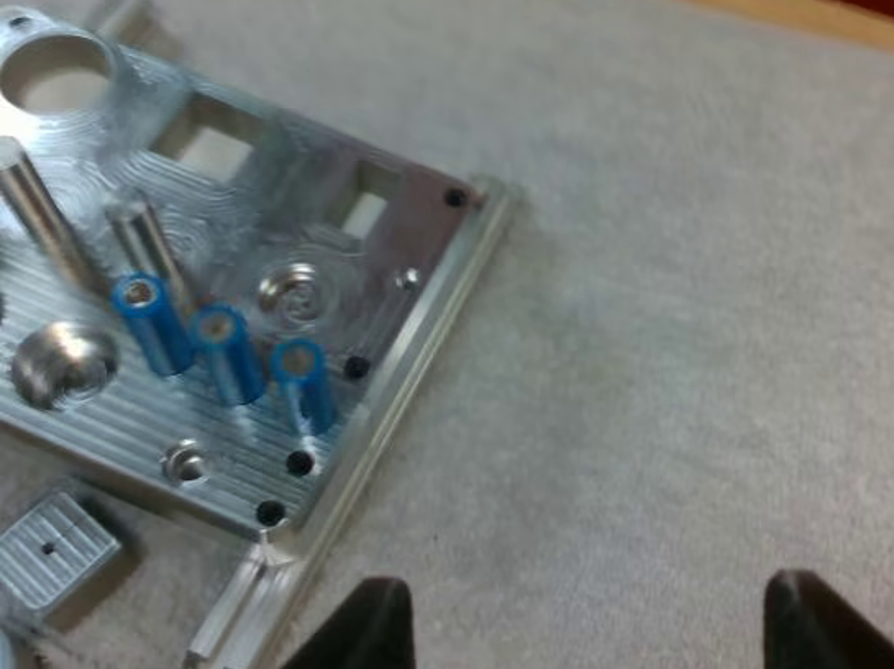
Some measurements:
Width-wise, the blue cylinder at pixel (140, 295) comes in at 17 mm.
